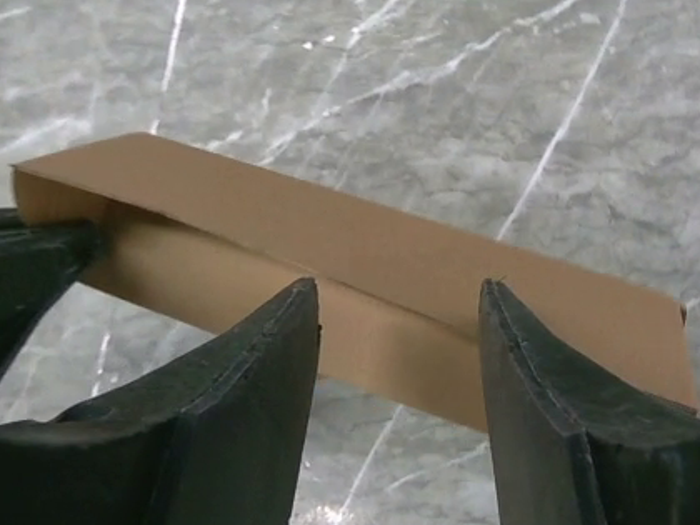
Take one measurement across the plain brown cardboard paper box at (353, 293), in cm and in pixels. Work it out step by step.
True size ≈ 5.1 cm
Edge pixels: (328, 375), (381, 205)
Size in the image = √((381 − 328)² + (375 − 205)²) = 178 px
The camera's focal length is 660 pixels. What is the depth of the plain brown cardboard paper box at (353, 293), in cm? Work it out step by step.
Distance from the camera = focal length × true size ÷ size in the image = 660 × 5.1 ÷ 178 = 18.9 cm
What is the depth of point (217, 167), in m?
0.196
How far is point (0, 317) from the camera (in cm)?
17.9
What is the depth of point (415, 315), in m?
0.161
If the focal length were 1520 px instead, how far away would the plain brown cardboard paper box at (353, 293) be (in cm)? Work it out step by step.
Distance from the camera = focal length × true size ÷ size in the image = 1520 × 5.1 ÷ 178 = 43.6 cm
